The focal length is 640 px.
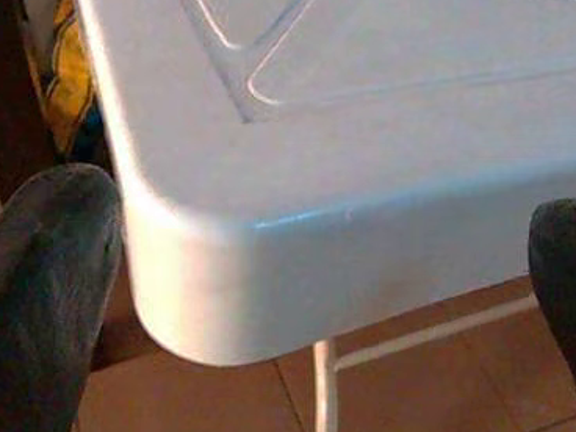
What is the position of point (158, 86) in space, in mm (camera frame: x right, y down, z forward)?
(-31, -32, 153)

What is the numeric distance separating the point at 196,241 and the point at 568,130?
8.8 centimetres

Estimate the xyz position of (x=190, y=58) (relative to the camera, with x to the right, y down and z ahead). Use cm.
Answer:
(-2.5, -4.1, 16.2)

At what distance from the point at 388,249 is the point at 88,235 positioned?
67 mm

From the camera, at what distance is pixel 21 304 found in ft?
0.221

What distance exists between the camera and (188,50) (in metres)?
0.164

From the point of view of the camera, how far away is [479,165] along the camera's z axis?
5.30 inches

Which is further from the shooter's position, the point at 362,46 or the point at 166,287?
the point at 362,46

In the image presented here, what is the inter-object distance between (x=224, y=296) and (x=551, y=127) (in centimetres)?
8.4

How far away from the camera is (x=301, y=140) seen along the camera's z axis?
0.139 metres

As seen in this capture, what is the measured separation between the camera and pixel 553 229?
0.095 m

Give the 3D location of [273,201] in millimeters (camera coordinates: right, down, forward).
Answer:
(-3, -3, 125)

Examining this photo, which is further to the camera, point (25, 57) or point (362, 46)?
point (25, 57)

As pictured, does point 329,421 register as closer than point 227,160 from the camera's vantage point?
No

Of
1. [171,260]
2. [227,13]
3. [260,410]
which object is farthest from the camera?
[260,410]

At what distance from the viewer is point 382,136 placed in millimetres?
141

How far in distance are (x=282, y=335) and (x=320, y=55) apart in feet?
0.240

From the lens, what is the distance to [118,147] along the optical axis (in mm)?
147

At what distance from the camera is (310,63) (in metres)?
0.162

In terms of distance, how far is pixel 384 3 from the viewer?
187mm

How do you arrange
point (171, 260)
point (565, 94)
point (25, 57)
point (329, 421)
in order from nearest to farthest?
point (171, 260)
point (565, 94)
point (25, 57)
point (329, 421)

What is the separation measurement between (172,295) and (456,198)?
6.3 centimetres

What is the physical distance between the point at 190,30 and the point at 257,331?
86mm
